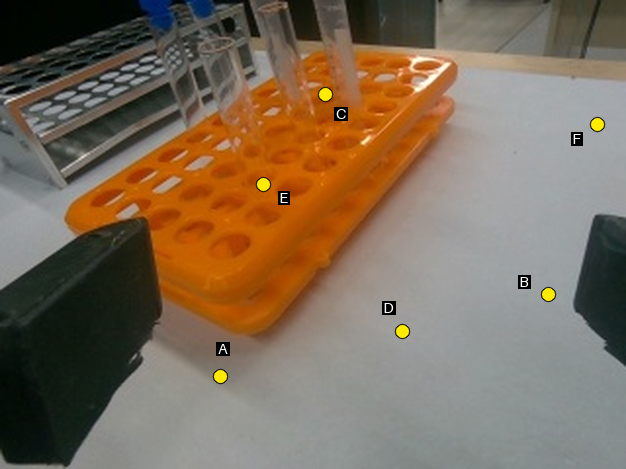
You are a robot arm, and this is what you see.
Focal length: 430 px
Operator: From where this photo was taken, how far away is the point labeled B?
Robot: 0.189 m
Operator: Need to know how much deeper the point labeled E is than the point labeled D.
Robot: 0.032 m
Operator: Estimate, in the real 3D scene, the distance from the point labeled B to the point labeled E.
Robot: 0.148 m
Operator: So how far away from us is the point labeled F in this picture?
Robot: 0.291 m
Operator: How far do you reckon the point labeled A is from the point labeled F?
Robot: 0.300 m
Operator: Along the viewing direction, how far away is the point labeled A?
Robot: 0.189 m
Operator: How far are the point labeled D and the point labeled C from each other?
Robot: 0.171 m
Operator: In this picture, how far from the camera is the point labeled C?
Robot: 0.286 m
